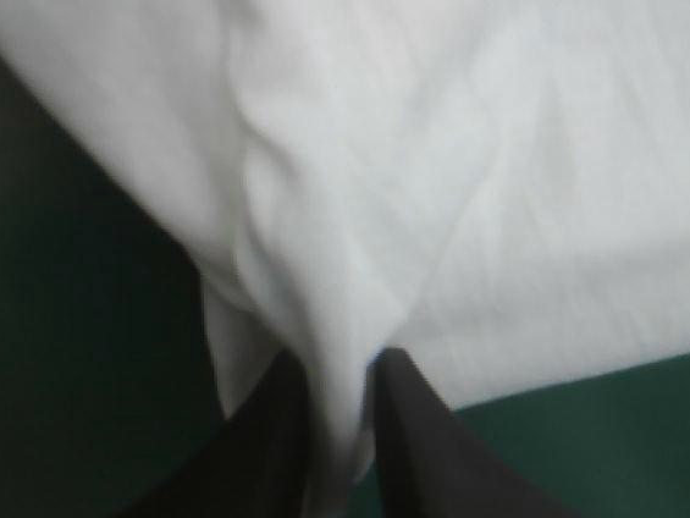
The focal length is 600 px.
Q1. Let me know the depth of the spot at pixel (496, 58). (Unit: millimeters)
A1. 105 mm

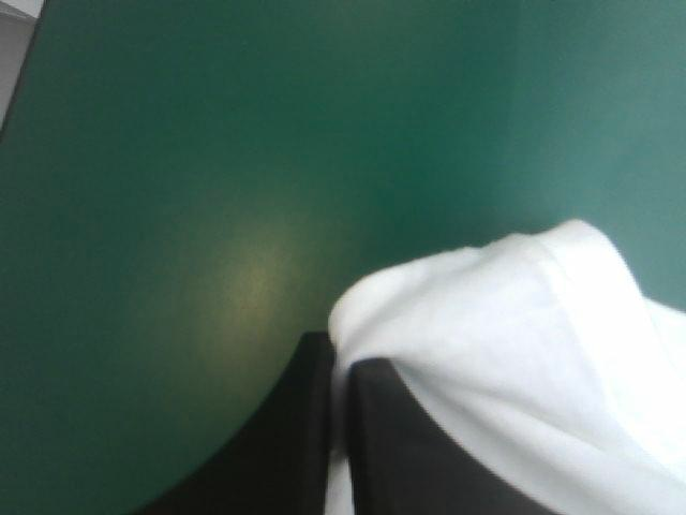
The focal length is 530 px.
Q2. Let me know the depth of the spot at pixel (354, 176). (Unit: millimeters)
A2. 166 mm

